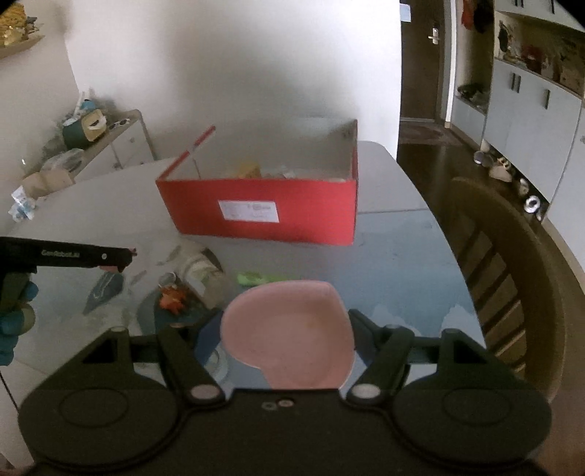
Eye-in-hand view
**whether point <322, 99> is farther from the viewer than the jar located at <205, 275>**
yes

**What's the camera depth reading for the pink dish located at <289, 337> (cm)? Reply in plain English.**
The camera is separated from the pink dish located at <289, 337> by 13.7cm.

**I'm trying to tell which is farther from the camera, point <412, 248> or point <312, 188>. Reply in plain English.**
From the camera's viewpoint, the farther of point <412, 248> and point <312, 188> is point <412, 248>.

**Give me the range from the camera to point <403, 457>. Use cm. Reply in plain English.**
The estimated depth of point <403, 457> from the camera is 3.8cm.

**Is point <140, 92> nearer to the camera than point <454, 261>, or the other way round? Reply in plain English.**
Looking at point <454, 261> and point <140, 92>, the camera sits closer to point <454, 261>.

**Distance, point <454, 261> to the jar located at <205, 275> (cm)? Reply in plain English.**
The estimated distance from the jar located at <205, 275> to point <454, 261> is 31.2cm.

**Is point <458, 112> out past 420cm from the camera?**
no

